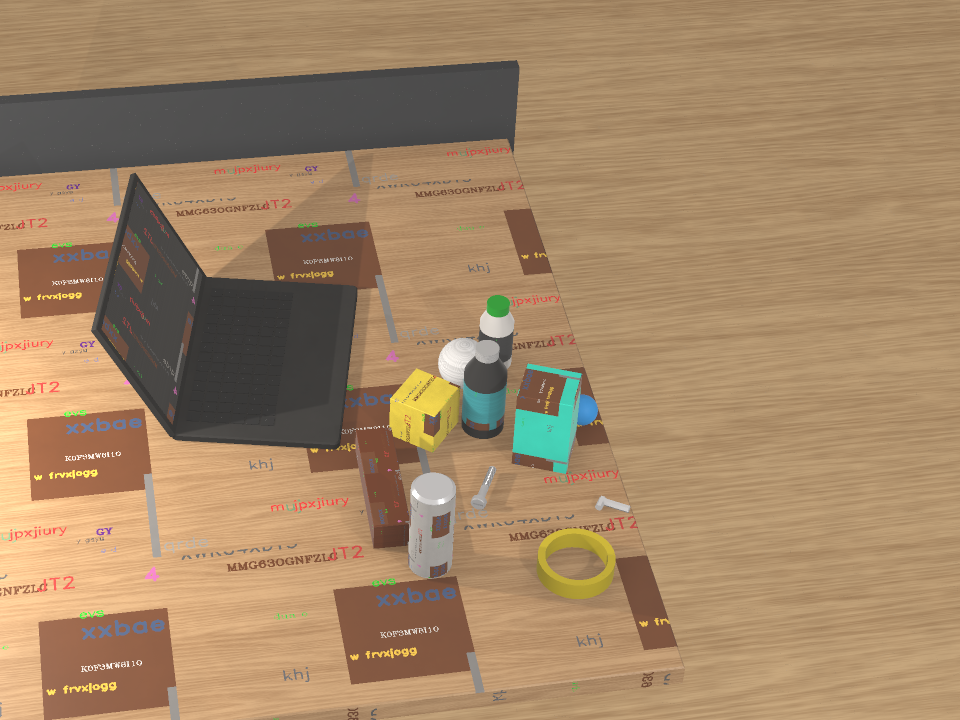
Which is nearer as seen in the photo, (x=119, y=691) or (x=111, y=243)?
(x=119, y=691)

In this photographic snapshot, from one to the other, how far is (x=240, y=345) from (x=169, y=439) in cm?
18.8

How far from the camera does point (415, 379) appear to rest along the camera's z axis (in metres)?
2.811

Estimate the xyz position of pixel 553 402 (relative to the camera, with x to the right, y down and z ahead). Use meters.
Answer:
(0.090, 0.052, 2.712)

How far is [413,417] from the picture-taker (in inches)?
109.54

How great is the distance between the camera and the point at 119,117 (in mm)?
3157

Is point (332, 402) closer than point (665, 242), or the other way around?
point (332, 402)

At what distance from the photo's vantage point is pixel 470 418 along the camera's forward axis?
281.2cm

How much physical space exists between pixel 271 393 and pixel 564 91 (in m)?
1.876

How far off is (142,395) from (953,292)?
6.316 feet

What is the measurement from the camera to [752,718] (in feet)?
11.024

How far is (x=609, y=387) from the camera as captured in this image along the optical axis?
390.2cm

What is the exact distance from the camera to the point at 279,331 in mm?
2945

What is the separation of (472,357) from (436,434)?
125 millimetres

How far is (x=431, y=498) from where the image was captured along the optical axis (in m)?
2.557

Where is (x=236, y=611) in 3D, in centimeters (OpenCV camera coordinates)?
(-28.6, 29.6, 259.1)

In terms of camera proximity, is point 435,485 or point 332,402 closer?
point 435,485
